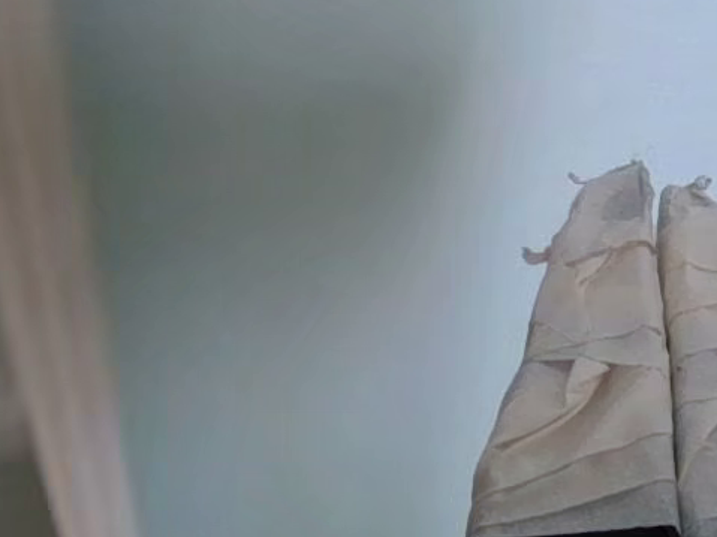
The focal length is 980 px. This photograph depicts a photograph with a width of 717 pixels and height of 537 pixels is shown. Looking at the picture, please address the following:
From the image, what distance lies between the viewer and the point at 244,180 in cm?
21.3

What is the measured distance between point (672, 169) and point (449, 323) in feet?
0.232

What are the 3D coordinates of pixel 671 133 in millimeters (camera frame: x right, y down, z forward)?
(78, -34, 233)

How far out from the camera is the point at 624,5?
0.665 feet

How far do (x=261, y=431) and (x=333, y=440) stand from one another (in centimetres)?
2.2

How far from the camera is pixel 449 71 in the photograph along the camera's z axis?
0.204 m

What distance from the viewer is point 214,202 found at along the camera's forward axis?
21.6 centimetres

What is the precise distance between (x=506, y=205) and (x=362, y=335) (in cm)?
5.1

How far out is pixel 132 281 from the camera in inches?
8.93

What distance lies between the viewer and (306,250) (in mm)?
230

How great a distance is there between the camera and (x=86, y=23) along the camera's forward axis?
181 mm

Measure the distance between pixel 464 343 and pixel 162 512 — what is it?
9.7 centimetres

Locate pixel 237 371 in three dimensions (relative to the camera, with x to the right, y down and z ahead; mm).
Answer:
(-29, 26, 253)

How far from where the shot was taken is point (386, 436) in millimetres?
285

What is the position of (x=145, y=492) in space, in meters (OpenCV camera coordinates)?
(-0.055, 0.060, 0.277)

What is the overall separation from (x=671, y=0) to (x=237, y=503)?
18.4 cm

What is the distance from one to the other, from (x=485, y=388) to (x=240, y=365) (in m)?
0.071

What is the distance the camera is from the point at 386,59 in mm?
197
